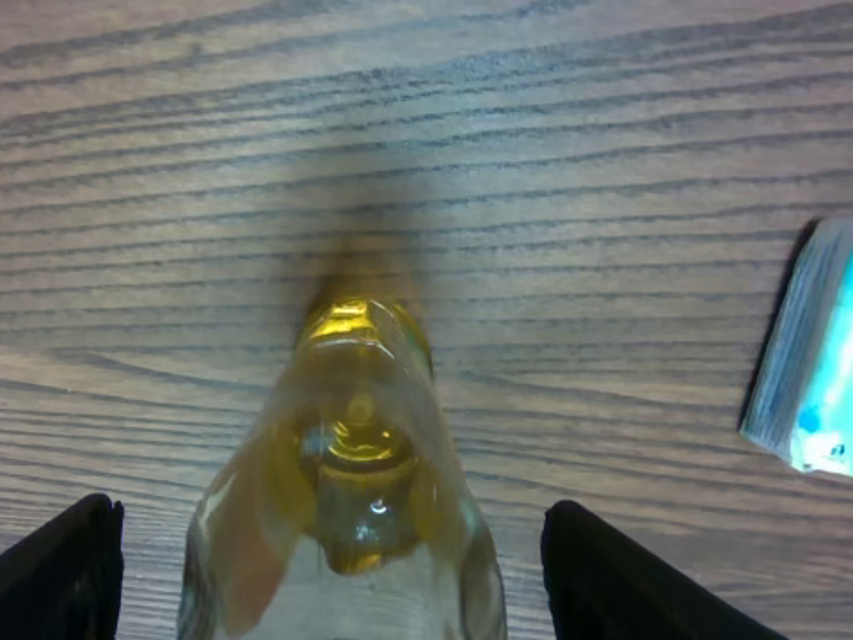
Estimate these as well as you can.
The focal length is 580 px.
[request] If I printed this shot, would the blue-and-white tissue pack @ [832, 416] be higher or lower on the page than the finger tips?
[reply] In the shot, the blue-and-white tissue pack @ [832, 416] appears higher than the finger tips.
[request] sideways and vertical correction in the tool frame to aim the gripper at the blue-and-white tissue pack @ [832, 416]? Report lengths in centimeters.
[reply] To line the gripper up with the blue-and-white tissue pack @ [832, 416] in its own frame, it should move 14.0 cm right and 2.3 cm down.
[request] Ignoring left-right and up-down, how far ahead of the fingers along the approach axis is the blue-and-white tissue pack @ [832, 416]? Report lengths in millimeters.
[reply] Around 67 mm to go.
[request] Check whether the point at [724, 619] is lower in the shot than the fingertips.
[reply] Yes.
